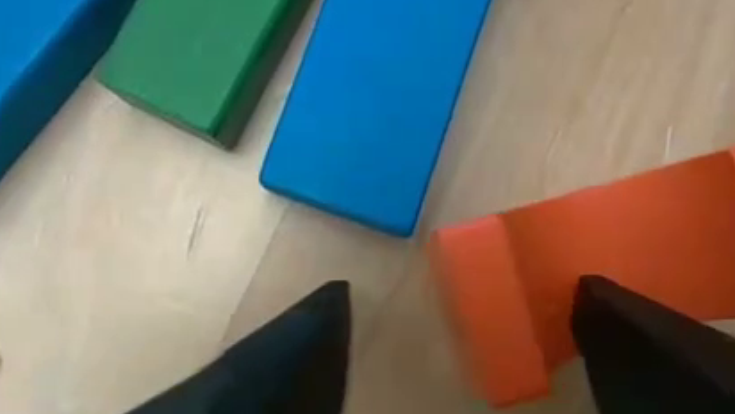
(1) Which is the far one, the spot at 407,316 or the spot at 523,332?
Solution: The spot at 407,316
(2) What's the depth to the spot at 498,15 (meters)? A rough figure will do.
Solution: 0.12 m
(3) depth from camera for the orange-red arch-shaped block at 635,259
In meters, please. A rough figure will do.
Solution: 0.10 m
(4) How far does the spot at 182,45 lie from the point of view of this shot (meters)? A rough figure will do.
Solution: 0.11 m
(5) Camera-to-spot at 68,304 range (meters)? A rough figure will do.
Solution: 0.12 m
